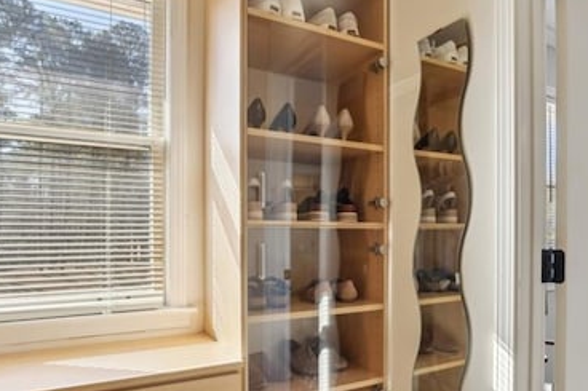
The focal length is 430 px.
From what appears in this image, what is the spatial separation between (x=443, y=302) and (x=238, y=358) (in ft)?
2.27

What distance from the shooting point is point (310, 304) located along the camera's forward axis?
165 cm

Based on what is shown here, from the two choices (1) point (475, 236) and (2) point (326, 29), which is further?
(2) point (326, 29)

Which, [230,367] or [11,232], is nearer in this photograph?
[230,367]

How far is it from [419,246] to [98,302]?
1.18m

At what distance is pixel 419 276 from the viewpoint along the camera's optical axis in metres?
1.46

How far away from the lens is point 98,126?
1.75 meters

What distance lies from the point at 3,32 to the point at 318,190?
115 cm

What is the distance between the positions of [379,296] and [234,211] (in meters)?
0.63

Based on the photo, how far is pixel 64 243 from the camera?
1673mm

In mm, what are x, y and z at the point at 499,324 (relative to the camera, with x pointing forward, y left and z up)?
(1114, -582, -365)

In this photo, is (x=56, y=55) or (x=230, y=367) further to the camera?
(x=56, y=55)

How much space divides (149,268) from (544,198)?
1430 mm

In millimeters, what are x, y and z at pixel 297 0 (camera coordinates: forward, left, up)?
(1682, -34, 693)

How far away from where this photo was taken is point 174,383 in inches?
49.3

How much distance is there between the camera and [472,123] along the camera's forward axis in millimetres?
1296

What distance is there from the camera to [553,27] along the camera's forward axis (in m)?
1.29

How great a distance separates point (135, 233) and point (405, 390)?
3.86 feet

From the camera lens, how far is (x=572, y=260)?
1097mm

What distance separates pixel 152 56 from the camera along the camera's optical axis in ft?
6.08

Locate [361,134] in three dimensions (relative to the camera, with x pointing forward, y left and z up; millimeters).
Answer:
(1759, -285, 236)
